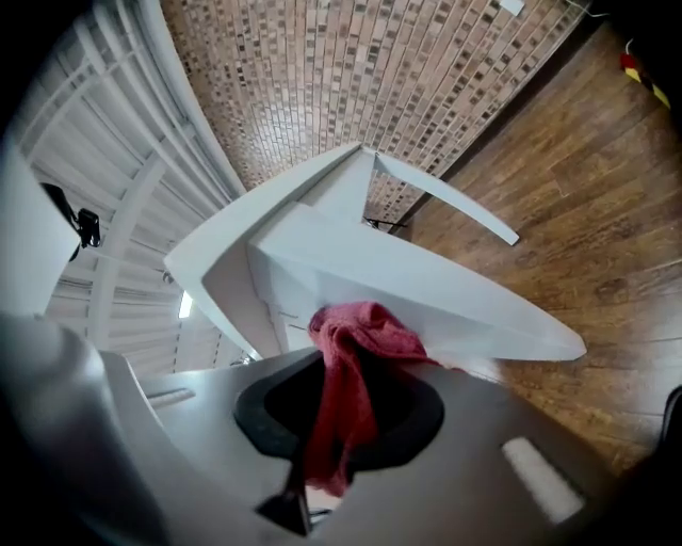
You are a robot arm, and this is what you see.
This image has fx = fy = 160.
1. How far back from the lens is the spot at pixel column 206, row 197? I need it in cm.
~165.5 centimeters
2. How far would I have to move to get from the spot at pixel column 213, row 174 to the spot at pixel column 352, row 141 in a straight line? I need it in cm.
~188.4 centimeters
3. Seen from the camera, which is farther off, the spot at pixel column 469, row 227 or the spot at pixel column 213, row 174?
The spot at pixel column 213, row 174
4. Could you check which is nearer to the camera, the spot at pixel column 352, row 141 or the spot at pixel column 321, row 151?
The spot at pixel column 352, row 141
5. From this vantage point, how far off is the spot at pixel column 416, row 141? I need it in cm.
~92.0 centimeters
